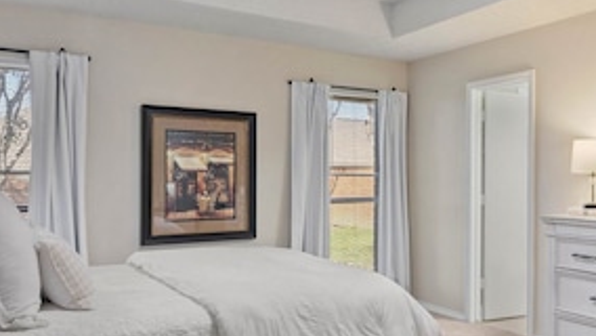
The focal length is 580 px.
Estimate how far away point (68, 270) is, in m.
2.17
